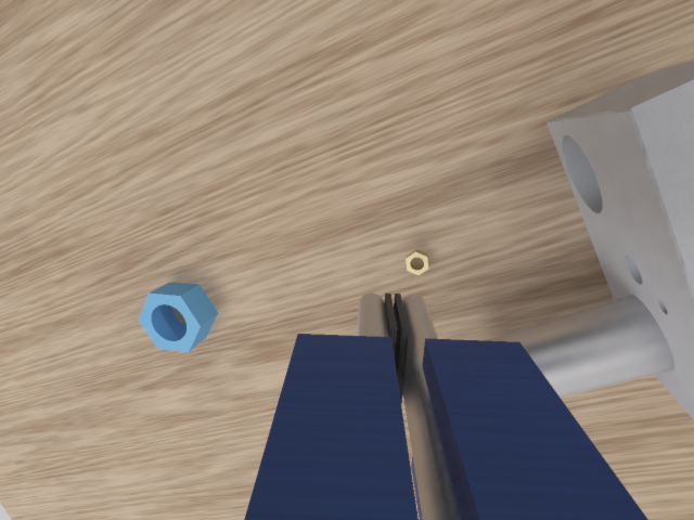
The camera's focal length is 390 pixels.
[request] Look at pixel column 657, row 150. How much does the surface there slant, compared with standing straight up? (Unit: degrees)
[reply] 90°
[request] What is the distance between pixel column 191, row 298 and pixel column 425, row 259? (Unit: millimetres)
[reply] 120 mm
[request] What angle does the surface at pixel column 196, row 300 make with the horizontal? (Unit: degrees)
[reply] 90°
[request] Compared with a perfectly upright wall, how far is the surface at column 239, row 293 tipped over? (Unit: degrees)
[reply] 90°
